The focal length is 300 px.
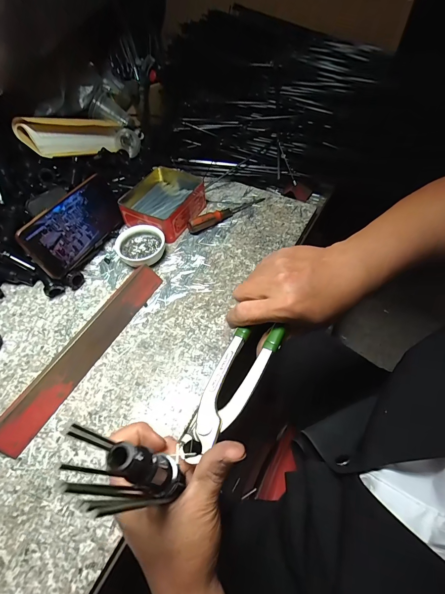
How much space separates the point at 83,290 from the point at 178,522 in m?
0.337

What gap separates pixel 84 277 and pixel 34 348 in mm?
120

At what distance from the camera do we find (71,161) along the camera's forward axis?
50.7cm

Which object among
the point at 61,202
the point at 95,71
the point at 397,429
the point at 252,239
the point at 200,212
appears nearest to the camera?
the point at 397,429

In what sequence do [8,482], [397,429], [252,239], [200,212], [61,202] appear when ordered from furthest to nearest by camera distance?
[200,212] → [252,239] → [61,202] → [8,482] → [397,429]

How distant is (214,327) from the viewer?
38.7 cm

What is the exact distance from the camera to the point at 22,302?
0.425m

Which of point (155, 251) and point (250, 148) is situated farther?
point (250, 148)

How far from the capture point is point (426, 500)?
0.205m

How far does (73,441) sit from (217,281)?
259 mm

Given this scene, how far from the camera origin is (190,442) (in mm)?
213

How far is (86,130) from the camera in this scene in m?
0.572

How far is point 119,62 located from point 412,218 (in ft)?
2.231

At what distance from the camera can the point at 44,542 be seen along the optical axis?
264mm

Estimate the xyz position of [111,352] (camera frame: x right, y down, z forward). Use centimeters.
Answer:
(-13.9, 6.9, 37.0)

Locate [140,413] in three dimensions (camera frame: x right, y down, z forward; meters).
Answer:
(-0.090, 0.128, 0.325)

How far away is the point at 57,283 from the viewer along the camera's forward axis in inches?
16.40

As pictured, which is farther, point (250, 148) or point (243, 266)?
point (250, 148)

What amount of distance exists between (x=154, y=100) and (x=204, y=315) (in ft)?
1.760

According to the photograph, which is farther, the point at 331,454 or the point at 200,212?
the point at 200,212

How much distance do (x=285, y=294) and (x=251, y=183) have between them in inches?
15.37

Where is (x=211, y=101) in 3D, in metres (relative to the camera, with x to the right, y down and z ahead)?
(-0.022, -0.401, 0.610)

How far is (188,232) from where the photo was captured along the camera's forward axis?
49.1 cm
